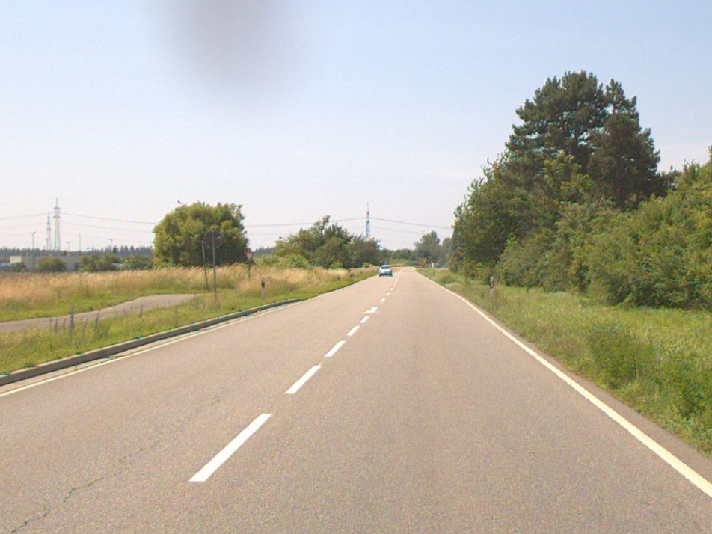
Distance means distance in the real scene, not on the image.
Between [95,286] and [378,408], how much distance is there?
45.4 m

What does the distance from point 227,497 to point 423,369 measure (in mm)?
9776

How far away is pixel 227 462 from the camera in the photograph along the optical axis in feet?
31.5

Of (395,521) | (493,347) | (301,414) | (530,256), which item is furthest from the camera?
(530,256)

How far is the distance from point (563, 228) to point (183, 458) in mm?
54109

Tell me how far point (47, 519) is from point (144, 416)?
197 inches

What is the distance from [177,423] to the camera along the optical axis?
12.1 metres

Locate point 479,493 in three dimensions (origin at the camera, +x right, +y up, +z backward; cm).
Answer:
(82, -144, -802)

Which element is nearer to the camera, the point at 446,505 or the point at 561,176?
the point at 446,505

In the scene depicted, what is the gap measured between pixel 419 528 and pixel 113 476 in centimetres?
291

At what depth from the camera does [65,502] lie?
8.31 meters

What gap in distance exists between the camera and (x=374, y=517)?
7.37 m

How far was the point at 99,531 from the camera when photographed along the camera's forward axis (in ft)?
23.7

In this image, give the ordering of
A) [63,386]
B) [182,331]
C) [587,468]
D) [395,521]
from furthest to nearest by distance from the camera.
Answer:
1. [182,331]
2. [63,386]
3. [587,468]
4. [395,521]

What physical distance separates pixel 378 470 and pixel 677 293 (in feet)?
78.4

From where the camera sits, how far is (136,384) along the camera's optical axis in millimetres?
16747

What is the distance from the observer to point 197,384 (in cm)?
1621

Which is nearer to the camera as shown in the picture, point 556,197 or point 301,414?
point 301,414

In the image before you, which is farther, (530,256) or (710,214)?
(530,256)

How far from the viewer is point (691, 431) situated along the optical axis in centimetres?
1064

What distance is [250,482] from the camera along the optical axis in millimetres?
8682

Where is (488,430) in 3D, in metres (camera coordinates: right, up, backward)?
(1.23, -1.44, -11.16)

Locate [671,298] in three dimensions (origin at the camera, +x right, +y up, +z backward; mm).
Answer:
(9013, -843, -33994)
